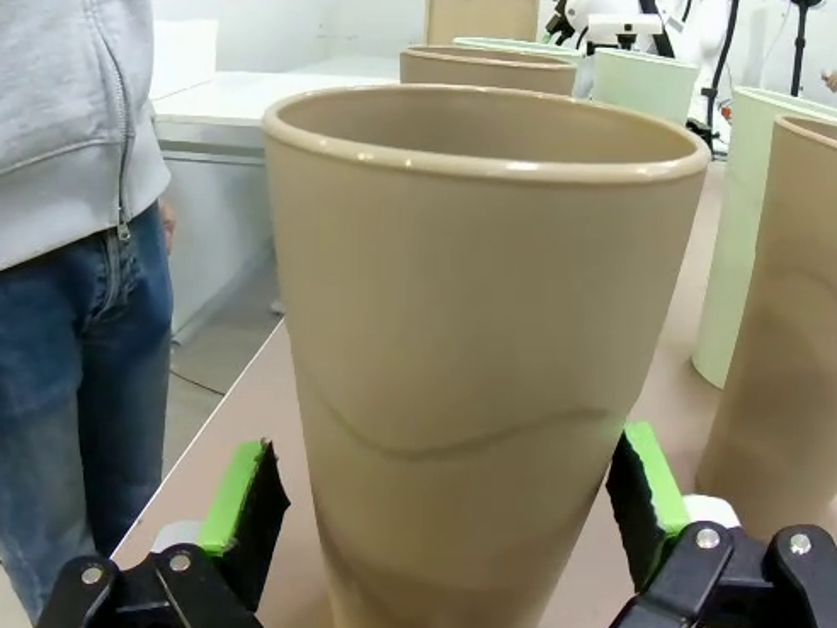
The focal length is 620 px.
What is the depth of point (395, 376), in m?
0.085
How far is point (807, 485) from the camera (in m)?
0.185
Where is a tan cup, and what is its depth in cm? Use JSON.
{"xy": [480, 244], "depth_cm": 7.1}
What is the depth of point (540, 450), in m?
0.090
